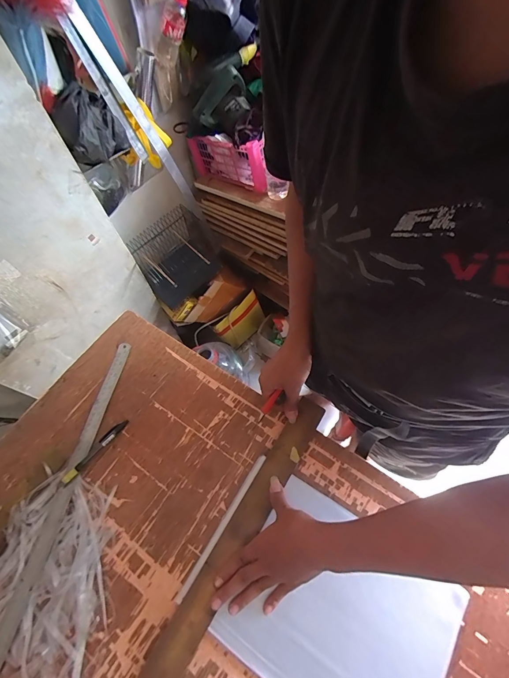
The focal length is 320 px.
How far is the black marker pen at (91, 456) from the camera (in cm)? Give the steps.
Edge pixels: (62, 483), (127, 420)
Physical size across the line of sight ≈ 15.3 cm
Size in the image = √((127 - 62)² + (483 - 420)²) = 91 px
Distance = focal length × physical size / size in the image = 320 × 15.3 / 91 = 53.8 cm
